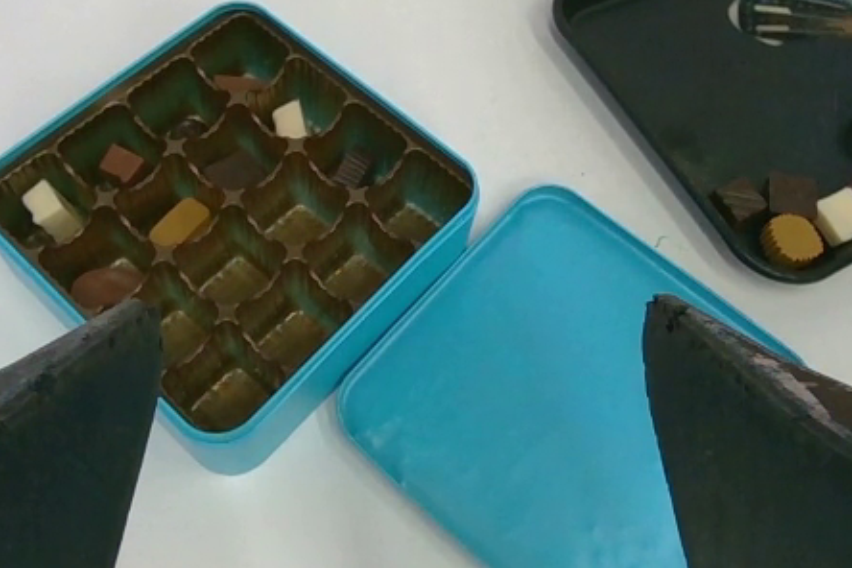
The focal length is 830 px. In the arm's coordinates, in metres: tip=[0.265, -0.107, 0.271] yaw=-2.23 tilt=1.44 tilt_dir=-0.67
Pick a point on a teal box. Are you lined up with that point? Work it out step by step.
Teal box: pixel (332, 212)
Spot straight below the gripper: (372, 558)
Offset right in the image ≈ -0.024 m
Offset up in the image ≈ 0.163 m
Image right, in the arm's axes = (cos(yaw), sin(yaw)) = (cos(-2.23), sin(-2.23)) = (-0.612, -0.790)
Image up, in the arm's axes = (-sin(yaw), cos(yaw)) = (0.790, -0.612)
Move = offset right × image right + offset up × image up = -0.024 × (-0.612, -0.790) + 0.163 × (0.790, -0.612) = (0.143, -0.081) m
Goal = tip + move = (0.265, -0.107) + (0.143, -0.081) = (0.408, -0.188) m
Distance to move = √(0.143² + (-0.081)²) = 0.164 m
Lined up (within 0.02 m)? 0.164 ≥ 0.02, so no
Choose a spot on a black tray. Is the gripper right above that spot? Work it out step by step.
Black tray: pixel (739, 106)
Spot straight below the gripper: (372, 558)
Offset right in the image ≈ 0.224 m
Offset up in the image ≈ 0.262 m
Image right, in the arm's axes = (cos(yaw), sin(yaw)) = (cos(-2.23), sin(-2.23)) = (-0.612, -0.790)
Image up, in the arm's axes = (-sin(yaw), cos(yaw)) = (0.790, -0.612)
Move = offset right × image right + offset up × image up = 0.224 × (-0.612, -0.790) + 0.262 × (0.790, -0.612) = (0.070, -0.337) m
Goal = tip + move = (0.265, -0.107) + (0.070, -0.337) = (0.335, -0.444) m
Distance to move = √(0.070² + (-0.337)²) = 0.344 m
Lined up (within 0.02 m)? 0.344 ≥ 0.02, so no
